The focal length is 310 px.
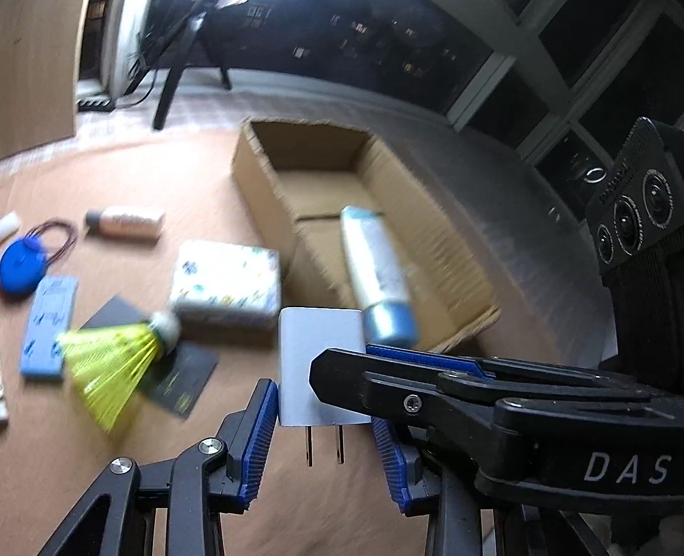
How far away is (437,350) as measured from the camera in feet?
0.635

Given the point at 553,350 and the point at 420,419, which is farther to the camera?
the point at 553,350

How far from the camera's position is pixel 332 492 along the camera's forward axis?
168mm

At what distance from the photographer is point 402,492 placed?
0.205 ft

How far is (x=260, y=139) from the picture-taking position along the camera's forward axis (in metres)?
0.283

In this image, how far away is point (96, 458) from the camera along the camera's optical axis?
0.376 feet

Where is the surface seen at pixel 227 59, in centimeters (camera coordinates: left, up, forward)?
(19.2, 39.3, 41.5)

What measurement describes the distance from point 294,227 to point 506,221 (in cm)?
55.7

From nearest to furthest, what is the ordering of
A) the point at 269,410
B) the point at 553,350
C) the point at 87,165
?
the point at 269,410 → the point at 87,165 → the point at 553,350

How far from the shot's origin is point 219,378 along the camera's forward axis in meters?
0.183

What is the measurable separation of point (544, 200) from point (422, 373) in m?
1.239

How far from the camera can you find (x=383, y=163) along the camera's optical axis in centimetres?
34.7

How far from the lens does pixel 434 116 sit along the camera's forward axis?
79.5 cm

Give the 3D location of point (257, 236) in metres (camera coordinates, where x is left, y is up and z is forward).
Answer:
(0.075, 0.038, 0.265)

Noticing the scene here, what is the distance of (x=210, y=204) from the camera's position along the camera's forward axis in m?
0.264

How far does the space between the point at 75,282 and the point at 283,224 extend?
0.548 ft

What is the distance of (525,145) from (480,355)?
1.414 m

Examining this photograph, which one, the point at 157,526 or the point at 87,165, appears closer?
the point at 157,526

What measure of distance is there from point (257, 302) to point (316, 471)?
4.73 inches

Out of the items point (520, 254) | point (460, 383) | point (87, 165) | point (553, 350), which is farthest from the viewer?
point (520, 254)

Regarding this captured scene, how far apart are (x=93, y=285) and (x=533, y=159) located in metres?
1.691

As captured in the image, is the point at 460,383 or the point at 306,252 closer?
the point at 460,383

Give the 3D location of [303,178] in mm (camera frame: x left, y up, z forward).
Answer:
(42, 114, 335)
